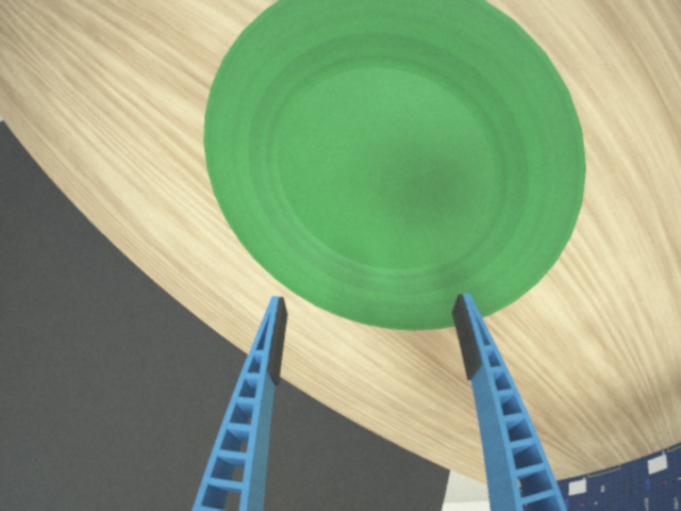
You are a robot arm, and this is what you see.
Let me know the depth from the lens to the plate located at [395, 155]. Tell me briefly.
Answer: Estimated at 19.1 cm.
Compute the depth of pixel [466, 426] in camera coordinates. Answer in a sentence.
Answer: I'd say 38.3 cm.
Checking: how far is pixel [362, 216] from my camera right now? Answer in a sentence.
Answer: The depth is 22.7 cm.
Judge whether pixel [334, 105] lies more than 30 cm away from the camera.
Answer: No
